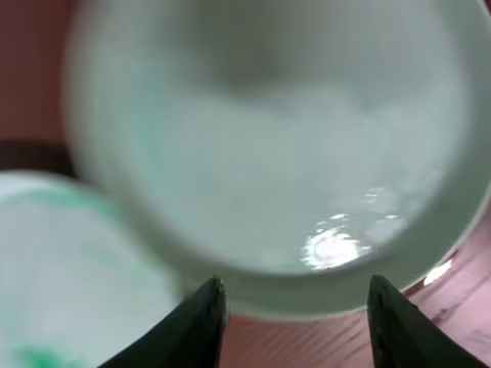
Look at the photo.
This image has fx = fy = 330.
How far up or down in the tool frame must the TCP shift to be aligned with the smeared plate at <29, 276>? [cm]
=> down 6.8cm
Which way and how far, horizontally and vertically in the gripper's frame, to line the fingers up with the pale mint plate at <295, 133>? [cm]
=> right 0.1cm and up 2.5cm
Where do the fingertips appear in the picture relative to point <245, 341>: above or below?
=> above
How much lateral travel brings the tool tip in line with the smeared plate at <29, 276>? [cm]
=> left 16.5cm
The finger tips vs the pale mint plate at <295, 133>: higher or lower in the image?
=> lower
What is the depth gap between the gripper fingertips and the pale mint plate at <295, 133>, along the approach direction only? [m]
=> roughly 0.087m
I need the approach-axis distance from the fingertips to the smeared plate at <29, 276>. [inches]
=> roughly 3.5in
